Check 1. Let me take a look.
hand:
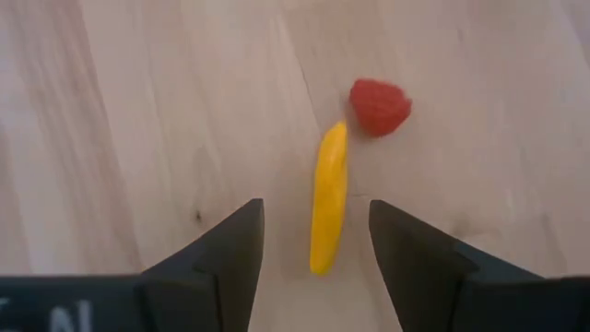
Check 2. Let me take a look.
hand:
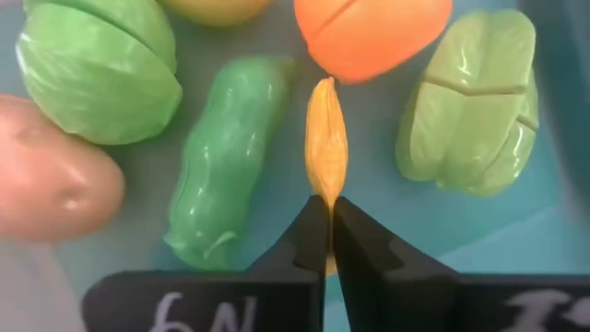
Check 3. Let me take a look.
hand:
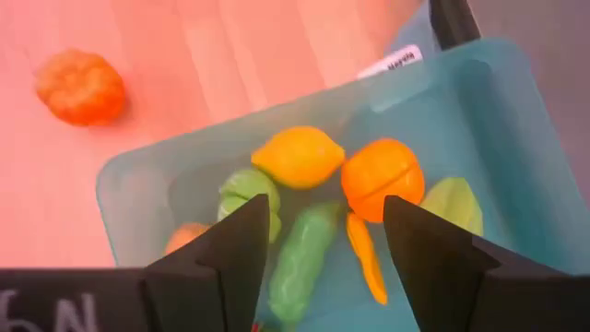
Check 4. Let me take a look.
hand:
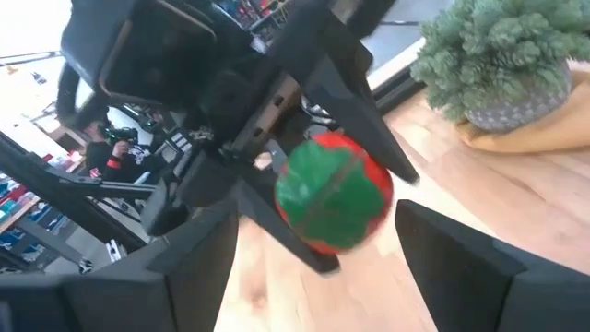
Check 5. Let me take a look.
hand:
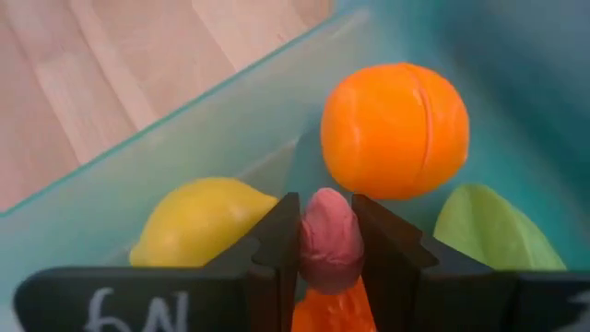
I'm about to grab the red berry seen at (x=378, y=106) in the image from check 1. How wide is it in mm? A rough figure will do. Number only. 29
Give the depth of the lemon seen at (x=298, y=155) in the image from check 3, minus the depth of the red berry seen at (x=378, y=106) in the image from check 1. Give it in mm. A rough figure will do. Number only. 65
